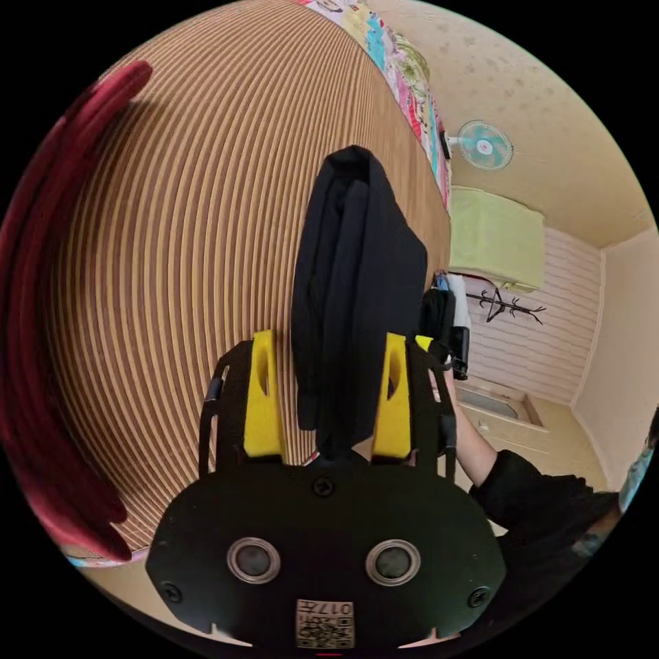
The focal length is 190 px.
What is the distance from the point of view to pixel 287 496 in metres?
0.042

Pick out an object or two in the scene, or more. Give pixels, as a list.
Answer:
- wall fan (484,144)
- striped bamboo mat (185,241)
- green cloth (494,241)
- dark red cloth (34,309)
- black pants (357,274)
- patterned sheet (405,75)

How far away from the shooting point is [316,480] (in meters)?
0.047
